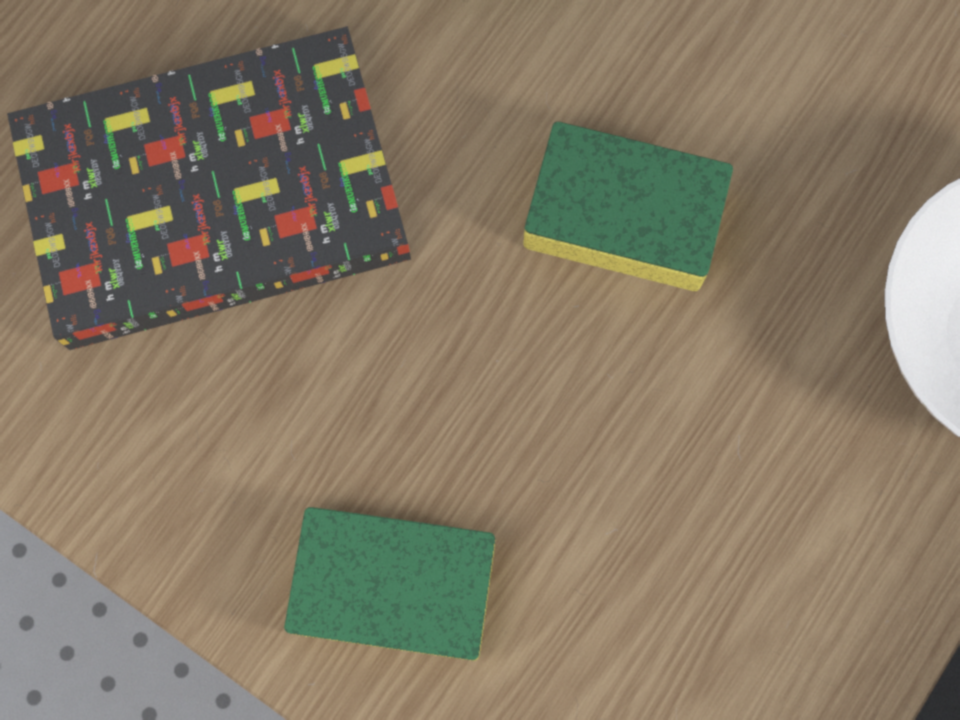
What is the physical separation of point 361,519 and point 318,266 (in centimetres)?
15.1

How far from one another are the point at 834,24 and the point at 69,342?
516 millimetres

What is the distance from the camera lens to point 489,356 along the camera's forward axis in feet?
2.60

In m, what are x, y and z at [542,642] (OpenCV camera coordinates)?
(0.036, 0.162, 0.754)

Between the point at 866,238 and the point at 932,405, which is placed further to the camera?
the point at 866,238

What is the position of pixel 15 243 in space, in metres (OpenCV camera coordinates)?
(-0.286, -0.072, 0.814)

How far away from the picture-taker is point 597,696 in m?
0.75

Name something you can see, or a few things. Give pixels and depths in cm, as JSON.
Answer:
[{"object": "sponge", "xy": [390, 583], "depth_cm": 73.7}]

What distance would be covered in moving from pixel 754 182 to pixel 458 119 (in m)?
0.19

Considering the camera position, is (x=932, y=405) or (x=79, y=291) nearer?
(x=932, y=405)

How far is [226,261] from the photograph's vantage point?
777 mm

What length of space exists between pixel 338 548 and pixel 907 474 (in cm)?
33.5

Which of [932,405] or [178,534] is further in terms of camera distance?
[178,534]

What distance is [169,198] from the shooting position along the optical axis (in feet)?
2.58

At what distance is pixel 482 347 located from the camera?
2.610 ft

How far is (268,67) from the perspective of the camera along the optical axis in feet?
2.64

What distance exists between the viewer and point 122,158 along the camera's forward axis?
0.79m

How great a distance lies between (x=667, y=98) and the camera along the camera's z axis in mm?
832
